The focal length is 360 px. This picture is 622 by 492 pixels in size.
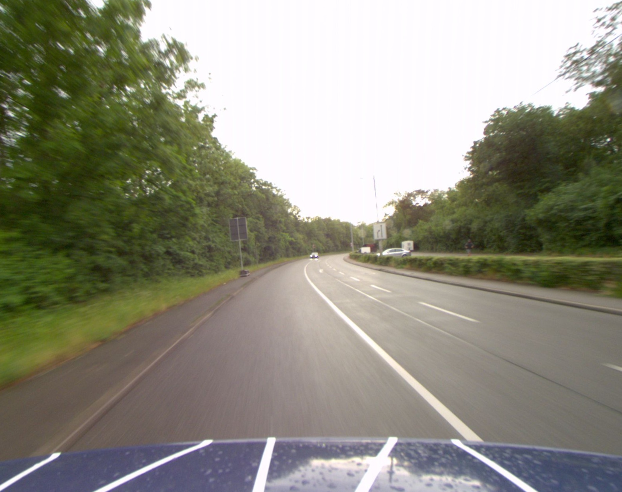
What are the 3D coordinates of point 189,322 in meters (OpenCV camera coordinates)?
(-3.00, 1.85, 8.36)

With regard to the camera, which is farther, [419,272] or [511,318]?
[419,272]

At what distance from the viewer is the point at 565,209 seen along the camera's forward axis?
29385 mm

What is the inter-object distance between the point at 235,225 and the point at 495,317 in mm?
19795

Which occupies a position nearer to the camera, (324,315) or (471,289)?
(324,315)

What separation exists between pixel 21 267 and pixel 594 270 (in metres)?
15.5

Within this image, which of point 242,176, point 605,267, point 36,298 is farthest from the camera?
point 242,176

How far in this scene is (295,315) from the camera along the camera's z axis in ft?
32.2

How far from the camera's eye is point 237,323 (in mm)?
8739

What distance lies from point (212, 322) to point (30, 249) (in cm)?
585

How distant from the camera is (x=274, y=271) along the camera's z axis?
32.5 metres

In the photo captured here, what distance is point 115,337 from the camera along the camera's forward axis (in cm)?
645

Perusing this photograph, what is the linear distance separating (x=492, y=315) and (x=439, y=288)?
21.3 feet

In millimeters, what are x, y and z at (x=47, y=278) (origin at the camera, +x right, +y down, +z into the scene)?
(-7052, 869, 8805)

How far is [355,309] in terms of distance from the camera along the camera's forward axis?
10635mm

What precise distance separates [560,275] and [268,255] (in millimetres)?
46007

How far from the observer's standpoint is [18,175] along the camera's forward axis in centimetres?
854

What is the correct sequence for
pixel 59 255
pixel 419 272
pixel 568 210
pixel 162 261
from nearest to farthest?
pixel 59 255 < pixel 162 261 < pixel 419 272 < pixel 568 210

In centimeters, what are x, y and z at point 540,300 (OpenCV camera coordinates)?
(641, 157, 1099)

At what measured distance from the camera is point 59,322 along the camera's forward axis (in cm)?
818

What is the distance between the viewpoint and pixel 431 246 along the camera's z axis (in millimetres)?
77788

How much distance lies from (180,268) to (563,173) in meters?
41.7
